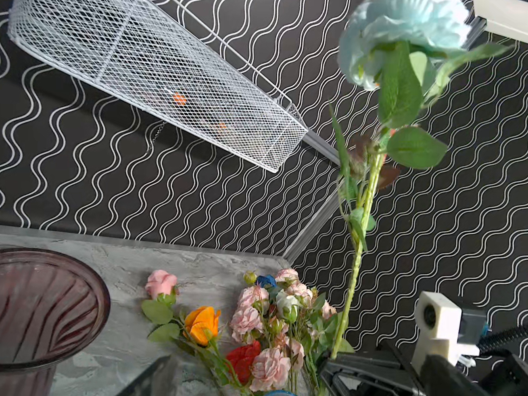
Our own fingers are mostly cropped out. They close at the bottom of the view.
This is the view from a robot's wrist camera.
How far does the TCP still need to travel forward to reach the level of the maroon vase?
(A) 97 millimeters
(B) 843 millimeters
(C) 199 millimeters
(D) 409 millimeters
A

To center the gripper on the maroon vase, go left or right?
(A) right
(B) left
B

